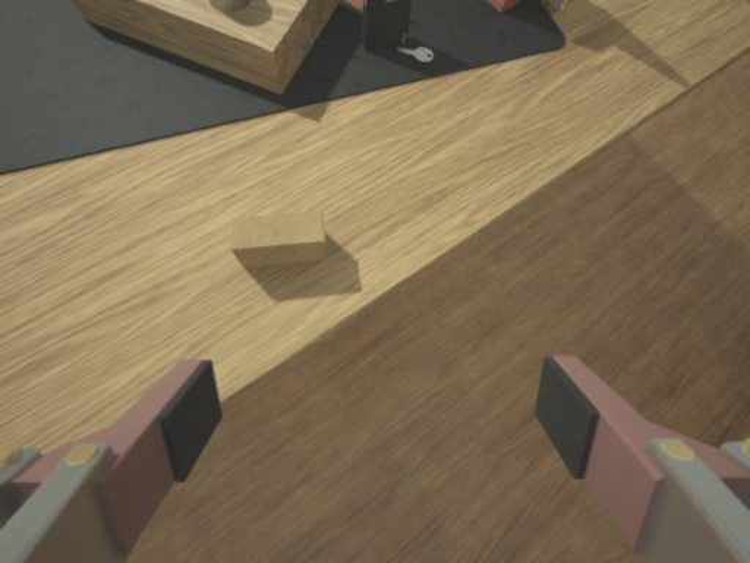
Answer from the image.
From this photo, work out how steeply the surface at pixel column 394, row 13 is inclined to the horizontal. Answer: 79 deg
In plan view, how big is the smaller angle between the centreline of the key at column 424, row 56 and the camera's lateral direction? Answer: 12 deg
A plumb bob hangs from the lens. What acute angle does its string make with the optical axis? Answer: 19 deg
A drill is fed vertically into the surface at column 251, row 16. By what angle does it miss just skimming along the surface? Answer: 90 deg
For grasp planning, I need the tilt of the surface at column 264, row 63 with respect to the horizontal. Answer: 90 deg
